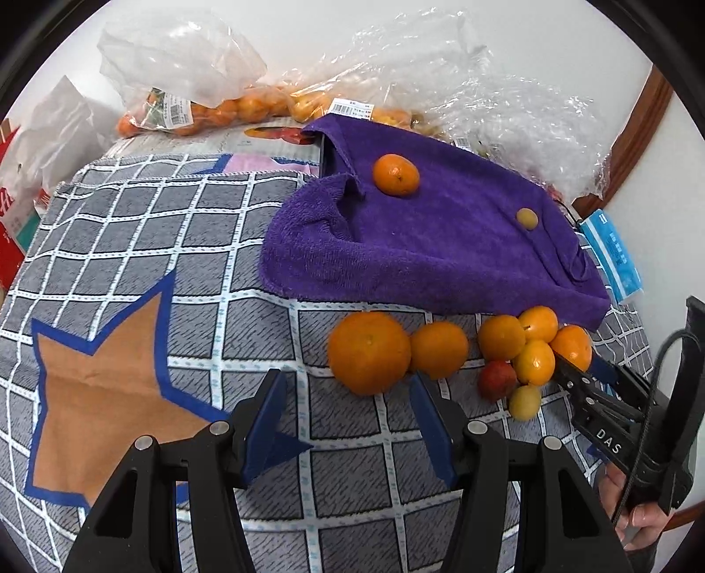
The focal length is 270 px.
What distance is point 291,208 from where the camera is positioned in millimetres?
129

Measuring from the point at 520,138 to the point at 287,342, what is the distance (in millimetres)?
381

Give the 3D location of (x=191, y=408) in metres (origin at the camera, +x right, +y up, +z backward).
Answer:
(-0.073, -0.048, -0.106)

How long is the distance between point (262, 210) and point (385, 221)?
92 mm

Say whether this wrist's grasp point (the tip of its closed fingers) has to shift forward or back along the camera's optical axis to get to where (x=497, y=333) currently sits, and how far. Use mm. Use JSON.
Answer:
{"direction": "forward", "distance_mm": 19}

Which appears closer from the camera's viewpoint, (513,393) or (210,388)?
(210,388)

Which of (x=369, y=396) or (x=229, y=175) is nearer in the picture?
(x=369, y=396)

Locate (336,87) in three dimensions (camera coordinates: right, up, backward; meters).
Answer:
(-0.014, 0.278, -0.263)

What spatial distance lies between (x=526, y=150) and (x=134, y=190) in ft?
1.529

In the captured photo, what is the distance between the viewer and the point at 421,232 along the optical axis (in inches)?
8.15

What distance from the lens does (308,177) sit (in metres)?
0.216

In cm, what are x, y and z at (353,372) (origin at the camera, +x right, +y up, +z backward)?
(0.2, -2.9, -11.7)

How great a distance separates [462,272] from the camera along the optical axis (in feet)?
0.493

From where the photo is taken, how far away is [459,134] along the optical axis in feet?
0.930

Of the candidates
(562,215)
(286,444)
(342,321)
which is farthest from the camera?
(562,215)

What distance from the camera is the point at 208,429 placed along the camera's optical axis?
0.231 ft

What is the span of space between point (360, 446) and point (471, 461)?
0.064m

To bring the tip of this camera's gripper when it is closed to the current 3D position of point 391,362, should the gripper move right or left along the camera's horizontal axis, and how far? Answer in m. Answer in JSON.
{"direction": "right", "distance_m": 0.020}

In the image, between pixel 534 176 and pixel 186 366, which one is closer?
pixel 186 366

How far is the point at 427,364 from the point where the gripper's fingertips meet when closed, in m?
0.041

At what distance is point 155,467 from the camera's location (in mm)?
51

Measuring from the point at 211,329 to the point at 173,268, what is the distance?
55 mm

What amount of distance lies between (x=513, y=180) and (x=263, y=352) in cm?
36.5

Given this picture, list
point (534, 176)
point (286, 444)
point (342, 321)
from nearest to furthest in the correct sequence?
point (286, 444)
point (342, 321)
point (534, 176)

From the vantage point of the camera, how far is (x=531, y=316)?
0.167 metres

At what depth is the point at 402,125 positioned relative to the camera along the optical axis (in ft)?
0.938

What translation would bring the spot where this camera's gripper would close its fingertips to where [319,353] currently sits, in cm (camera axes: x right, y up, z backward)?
(-1.5, 1.0, -0.9)
